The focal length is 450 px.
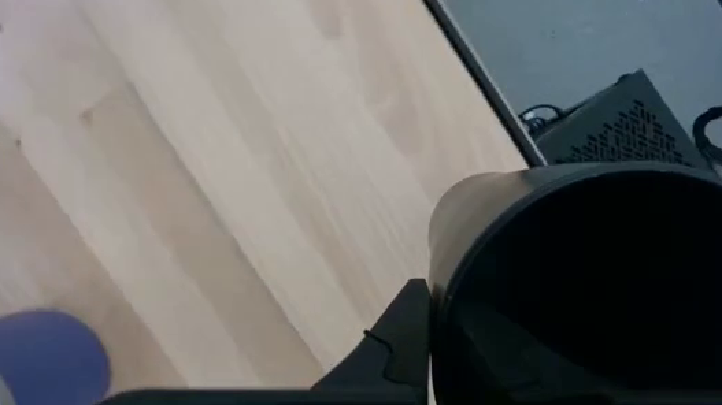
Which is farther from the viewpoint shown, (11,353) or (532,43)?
(532,43)

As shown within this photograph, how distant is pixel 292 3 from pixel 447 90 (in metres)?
0.119

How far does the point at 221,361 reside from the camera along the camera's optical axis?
335 mm

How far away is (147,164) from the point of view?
0.341m

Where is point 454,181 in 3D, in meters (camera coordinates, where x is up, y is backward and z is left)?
(0.014, -0.299, -0.064)

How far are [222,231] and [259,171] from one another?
0.233 ft

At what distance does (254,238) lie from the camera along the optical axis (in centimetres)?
29.5

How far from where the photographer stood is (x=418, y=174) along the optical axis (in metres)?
0.298

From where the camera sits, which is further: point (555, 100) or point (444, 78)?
point (555, 100)

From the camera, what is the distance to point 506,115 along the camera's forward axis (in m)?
0.322

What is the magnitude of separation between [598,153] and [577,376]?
26.35 inches

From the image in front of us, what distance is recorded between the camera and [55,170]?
0.339 m

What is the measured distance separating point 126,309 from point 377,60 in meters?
0.258

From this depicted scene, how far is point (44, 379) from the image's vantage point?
10.48 inches

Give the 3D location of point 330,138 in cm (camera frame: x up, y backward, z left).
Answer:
(4.2, -29.8, 1.9)

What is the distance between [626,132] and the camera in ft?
2.091

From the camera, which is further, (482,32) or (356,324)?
(482,32)

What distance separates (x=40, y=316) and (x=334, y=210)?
0.217m

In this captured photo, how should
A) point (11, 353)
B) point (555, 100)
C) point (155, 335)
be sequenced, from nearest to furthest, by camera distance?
point (11, 353)
point (155, 335)
point (555, 100)

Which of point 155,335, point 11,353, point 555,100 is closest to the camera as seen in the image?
point 11,353

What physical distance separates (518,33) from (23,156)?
46.59 inches

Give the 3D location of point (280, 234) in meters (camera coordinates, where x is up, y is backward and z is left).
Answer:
(-0.021, -0.295, 0.053)

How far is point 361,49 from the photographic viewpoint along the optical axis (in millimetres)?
301
